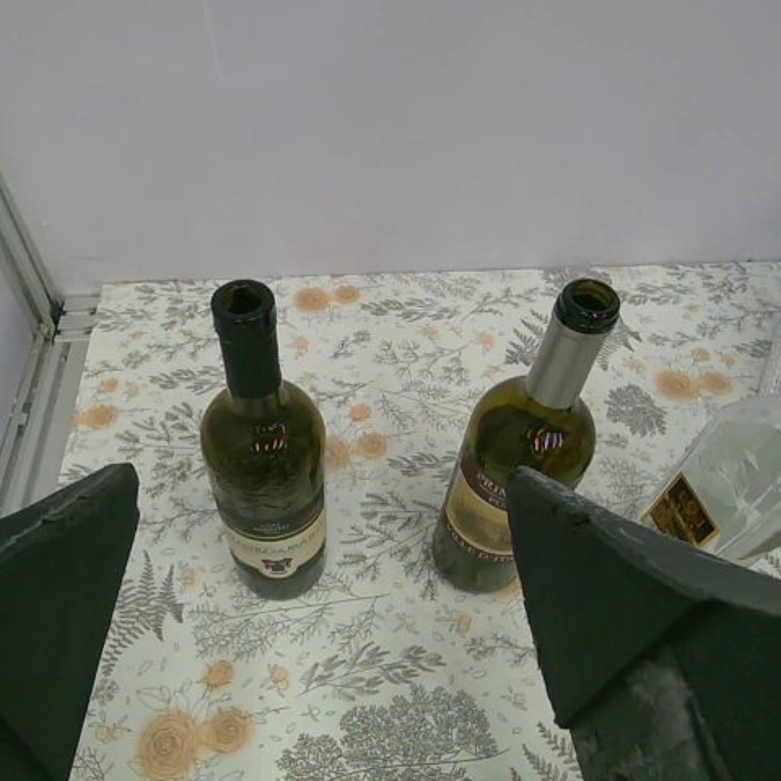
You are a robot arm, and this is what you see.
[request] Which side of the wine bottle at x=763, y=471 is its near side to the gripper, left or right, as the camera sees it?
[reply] Left.
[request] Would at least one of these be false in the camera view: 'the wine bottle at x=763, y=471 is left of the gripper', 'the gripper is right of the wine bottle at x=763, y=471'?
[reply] Yes.
